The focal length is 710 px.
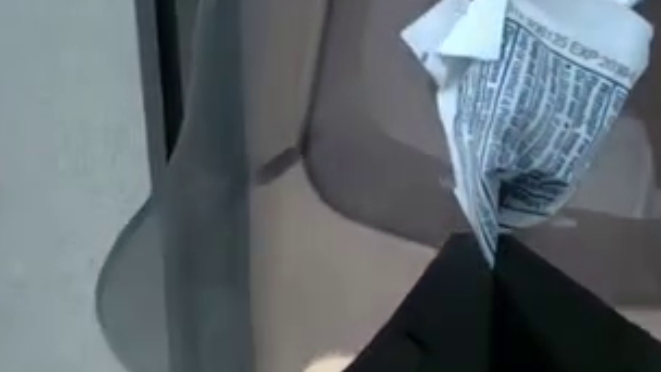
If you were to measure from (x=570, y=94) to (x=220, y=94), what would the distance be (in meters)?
0.14

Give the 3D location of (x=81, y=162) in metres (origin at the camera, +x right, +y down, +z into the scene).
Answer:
(-0.379, -0.039, 1.135)

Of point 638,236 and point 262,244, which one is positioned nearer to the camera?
point 638,236

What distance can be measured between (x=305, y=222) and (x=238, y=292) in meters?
0.04

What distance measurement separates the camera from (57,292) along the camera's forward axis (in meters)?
1.25

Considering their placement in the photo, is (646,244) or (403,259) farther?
(403,259)

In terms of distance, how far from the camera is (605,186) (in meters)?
0.18

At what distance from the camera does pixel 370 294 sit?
224mm

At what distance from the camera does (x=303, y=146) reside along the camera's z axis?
212 millimetres

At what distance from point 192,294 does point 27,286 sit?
1.14 m

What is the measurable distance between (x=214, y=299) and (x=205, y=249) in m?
0.02

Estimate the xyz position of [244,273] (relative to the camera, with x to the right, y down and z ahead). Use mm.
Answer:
(-27, 28, 236)

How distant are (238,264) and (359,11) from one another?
0.09 meters

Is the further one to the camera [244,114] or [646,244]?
[244,114]

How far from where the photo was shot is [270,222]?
22.7cm

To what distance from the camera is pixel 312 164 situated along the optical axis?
0.701ft

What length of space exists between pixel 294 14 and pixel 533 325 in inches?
5.57

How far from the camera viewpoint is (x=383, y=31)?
0.627 feet

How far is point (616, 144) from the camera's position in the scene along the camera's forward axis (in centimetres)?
17.9

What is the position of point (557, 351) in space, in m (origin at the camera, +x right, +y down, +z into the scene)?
(0.022, 0.016, 0.069)

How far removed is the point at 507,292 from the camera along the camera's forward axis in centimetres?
8.6
